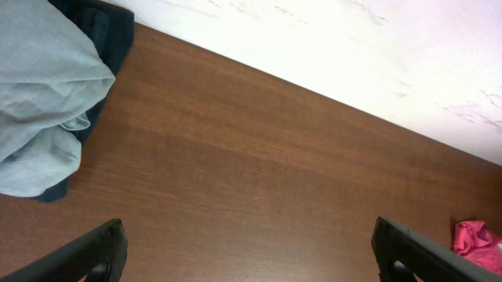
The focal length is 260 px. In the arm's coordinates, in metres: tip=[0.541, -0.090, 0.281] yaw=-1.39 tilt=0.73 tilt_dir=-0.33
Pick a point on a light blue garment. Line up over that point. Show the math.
Light blue garment: pixel (39, 102)
Spot straight below the gripper: (167, 195)
Gap right in the picture ≈ -0.135 m
Gap up in the picture ≈ 0.094 m
Picture right, in the arm's axes = (cos(yaw), sin(yaw)) = (cos(-1.39), sin(-1.39)) = (0.180, -0.984)
Picture up, in the arm's axes = (-sin(yaw), cos(yaw)) = (0.984, 0.180)
Move = gap right × picture right + gap up × picture up = -0.135 × (0.180, -0.984) + 0.094 × (0.984, 0.180) = (0.068, 0.150) m
Target = tip + move = (0.541, -0.090) + (0.068, 0.150) = (0.609, 0.060) m
Length of the move = √(0.068² + 0.150²) = 0.165 m
Lined up before the move (within 0.02 m)? 0.165 ≥ 0.02, so no
